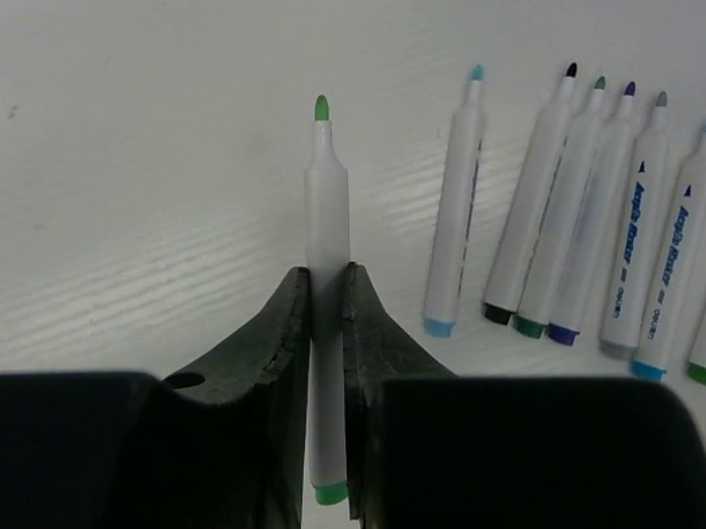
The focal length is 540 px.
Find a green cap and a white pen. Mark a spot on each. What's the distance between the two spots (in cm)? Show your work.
Green cap: pixel (698, 373), depth: about 21.6 cm
White pen: pixel (676, 254), depth: about 21.8 cm
Difference in the image plane: about 4.9 cm
Depth difference = 21.8 - 21.6 = 0.2 cm
Distance = sqrt(difference in the image plane^2 + depth difference^2) = sqrt(4.9^2 + 0.2^2) = 4.9 cm
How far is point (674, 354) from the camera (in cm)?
21.8
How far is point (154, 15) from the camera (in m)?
0.229
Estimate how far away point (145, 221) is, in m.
0.223
